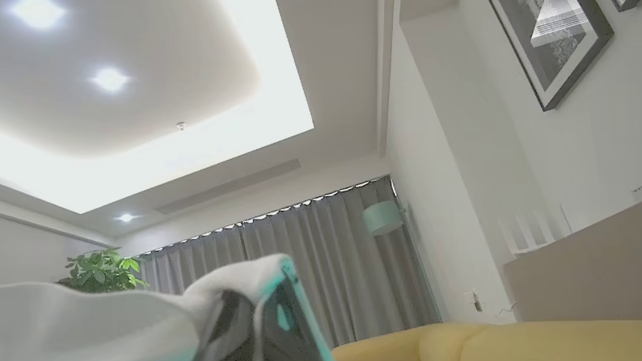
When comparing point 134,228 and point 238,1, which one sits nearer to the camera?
point 238,1

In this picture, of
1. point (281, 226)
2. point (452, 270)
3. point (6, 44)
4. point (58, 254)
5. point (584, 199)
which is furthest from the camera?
point (281, 226)

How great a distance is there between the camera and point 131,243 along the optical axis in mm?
3983

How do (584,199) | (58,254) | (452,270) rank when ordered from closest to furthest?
(584,199) < (452,270) < (58,254)

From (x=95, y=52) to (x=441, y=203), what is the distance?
2.056 meters

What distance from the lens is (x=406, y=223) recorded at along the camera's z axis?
11.943ft

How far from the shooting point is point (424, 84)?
2.044 metres

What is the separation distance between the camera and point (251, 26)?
7.572 feet

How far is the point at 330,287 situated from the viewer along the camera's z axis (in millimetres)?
3604

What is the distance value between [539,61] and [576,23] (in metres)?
0.246

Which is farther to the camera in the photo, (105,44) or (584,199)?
(105,44)

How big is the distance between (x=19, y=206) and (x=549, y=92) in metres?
3.379

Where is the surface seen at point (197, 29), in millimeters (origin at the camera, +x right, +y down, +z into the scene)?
(-663, -806, 2216)

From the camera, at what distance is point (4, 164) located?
2570 millimetres

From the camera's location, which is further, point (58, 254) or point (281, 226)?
point (281, 226)

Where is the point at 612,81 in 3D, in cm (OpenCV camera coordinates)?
(78.4, -26.1, 125.3)

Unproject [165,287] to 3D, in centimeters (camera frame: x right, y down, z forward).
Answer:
(-155.5, 105.7, 374.5)

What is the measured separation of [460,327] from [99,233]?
3477 millimetres

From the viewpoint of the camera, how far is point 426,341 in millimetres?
2204

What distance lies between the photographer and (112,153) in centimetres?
296.0

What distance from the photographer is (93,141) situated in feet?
9.126

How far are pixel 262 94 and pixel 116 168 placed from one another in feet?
4.549

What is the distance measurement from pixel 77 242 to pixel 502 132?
11.191 feet
